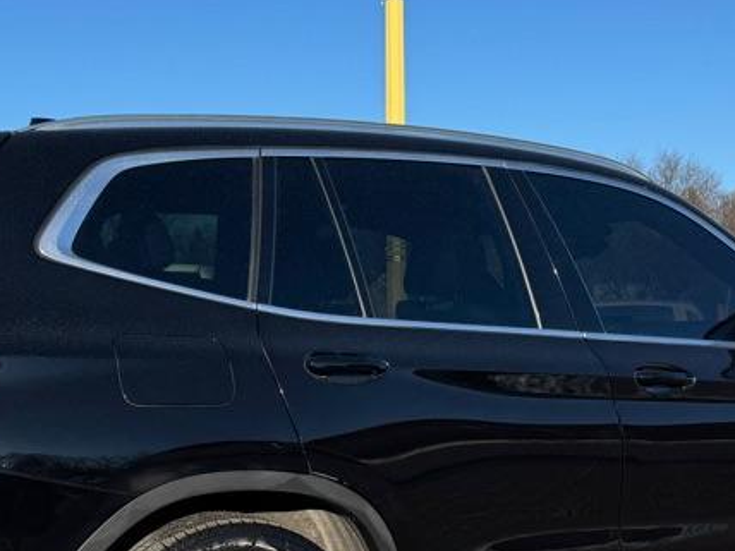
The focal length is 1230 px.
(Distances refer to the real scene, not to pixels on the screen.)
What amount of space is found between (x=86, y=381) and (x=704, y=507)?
6.72 ft

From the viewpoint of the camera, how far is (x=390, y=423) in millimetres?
3344

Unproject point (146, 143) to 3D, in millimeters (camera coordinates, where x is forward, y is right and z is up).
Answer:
(3446, -604, 356)

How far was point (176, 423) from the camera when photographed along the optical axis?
10.1 ft

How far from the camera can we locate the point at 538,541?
3576 millimetres

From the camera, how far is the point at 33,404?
2945 mm

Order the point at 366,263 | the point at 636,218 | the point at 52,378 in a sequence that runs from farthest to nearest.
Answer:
the point at 636,218 → the point at 366,263 → the point at 52,378

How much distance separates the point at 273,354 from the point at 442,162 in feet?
3.19

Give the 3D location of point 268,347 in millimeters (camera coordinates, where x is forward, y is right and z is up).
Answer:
(3273, -262, -194)

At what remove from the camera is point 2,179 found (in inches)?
127

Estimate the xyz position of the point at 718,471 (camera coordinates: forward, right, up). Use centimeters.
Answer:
(392, 114, -63)

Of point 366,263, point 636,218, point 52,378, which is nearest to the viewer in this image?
point 52,378

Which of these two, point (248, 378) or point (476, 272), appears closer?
point (248, 378)

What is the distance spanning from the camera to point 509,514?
3.52 meters

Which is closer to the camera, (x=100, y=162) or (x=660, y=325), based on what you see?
(x=100, y=162)

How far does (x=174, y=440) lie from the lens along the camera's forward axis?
3.06 m

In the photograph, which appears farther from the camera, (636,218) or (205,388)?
(636,218)

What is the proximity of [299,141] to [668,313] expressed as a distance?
138cm

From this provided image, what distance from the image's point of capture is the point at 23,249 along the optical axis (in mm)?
3140

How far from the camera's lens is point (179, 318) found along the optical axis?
3.21 meters

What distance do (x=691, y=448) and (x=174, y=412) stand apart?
1.72m

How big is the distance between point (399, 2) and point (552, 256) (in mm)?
7722

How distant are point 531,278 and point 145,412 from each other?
1.37 meters
